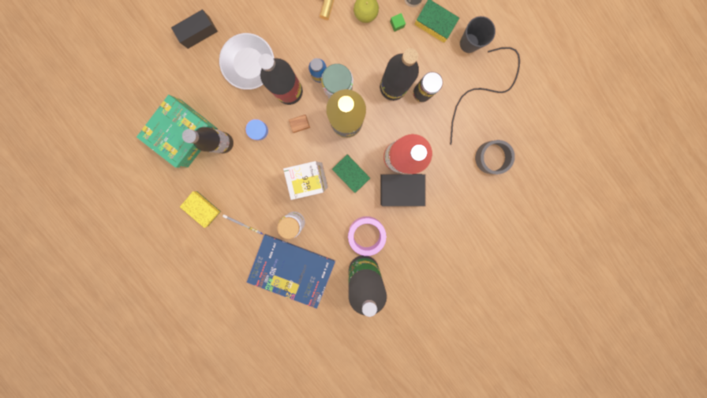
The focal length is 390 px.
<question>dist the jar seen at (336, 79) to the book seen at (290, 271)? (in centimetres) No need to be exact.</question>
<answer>~53 cm</answer>
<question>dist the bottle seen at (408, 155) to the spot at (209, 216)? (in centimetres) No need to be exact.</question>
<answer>~59 cm</answer>
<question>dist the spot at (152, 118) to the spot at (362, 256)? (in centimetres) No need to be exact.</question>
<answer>~66 cm</answer>
